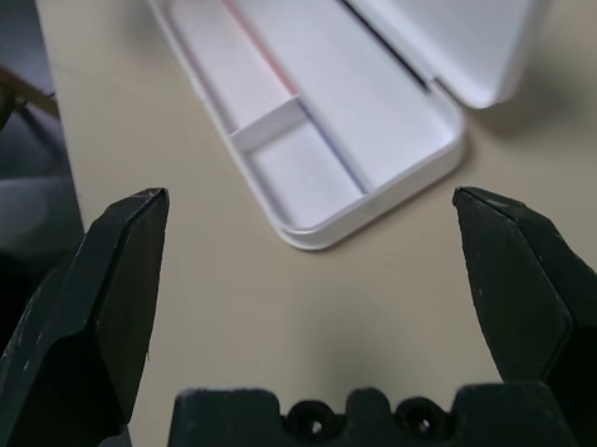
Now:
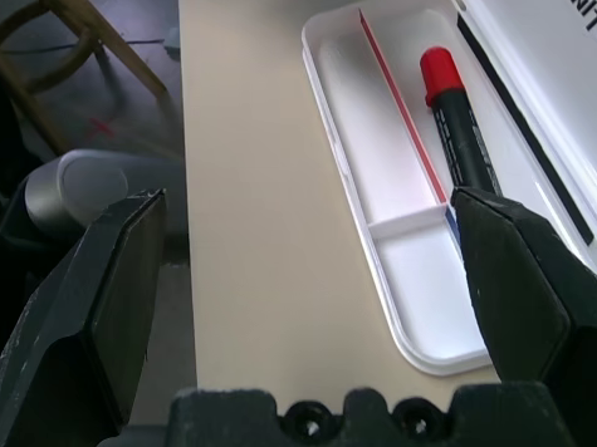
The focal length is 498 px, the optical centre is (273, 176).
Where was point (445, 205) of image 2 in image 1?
[297, 97]
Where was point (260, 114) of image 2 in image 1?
[126, 78]
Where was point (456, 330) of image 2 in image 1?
[328, 204]
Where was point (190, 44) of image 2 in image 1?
[52, 38]
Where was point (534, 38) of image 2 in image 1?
out of view
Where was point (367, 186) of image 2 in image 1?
[230, 108]
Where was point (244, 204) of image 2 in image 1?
[123, 159]
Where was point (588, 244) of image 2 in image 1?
[426, 92]
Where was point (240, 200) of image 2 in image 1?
[119, 157]
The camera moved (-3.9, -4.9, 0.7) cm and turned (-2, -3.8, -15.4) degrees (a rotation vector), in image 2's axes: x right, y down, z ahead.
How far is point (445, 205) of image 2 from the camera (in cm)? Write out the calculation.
Same point in image 1: (297, 97)
Lens distortion: small
Without the rotation = (297, 97) rotated by (2, 3.8, 15.4) degrees = (353, 92)
Shift in y = 92 − 205 = -113 px
Pixels from centre = 92 − 176 = -84 px
Depth = (focal length × move down − pixels from centre × move ahead) ÷ shift = (498 × (-4.9) − (-84) × 0.7) ÷ (-113) = (-2440.2 − (-58.8)) ÷ (-113) = -2381.4 ÷ (-113) = 21.1 cm
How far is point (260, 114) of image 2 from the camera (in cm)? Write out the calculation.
Same point in image 1: (126, 78)
Lens distortion: small
Without the rotation = (126, 78) rotated by (2, 3.8, 15.4) degrees = (193, 31)
Shift in y = 31 − 114 = -83 px
Pixels from centre = 31 − 176 = -145 px
Depth = (focal length × move down − pixels from centre × move ahead) ÷ shift = (498 × (-4.9) − (-145) × 0.7) ÷ (-83) = (-2440.2 − (-101.5)) ÷ (-83) = -2338.7 ÷ (-83) = 28.2 cm
